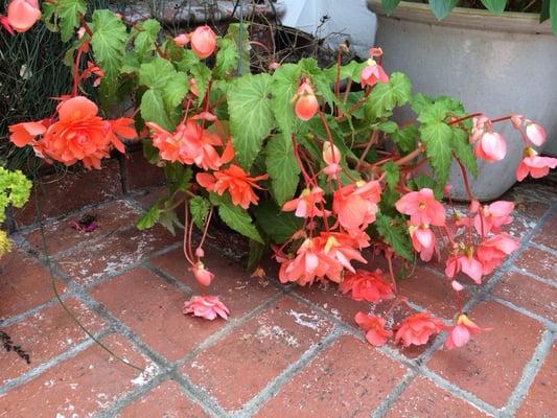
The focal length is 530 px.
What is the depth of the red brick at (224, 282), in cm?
118.6
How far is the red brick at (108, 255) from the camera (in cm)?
125.9
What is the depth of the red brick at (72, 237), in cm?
136.2
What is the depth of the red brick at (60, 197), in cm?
142.1
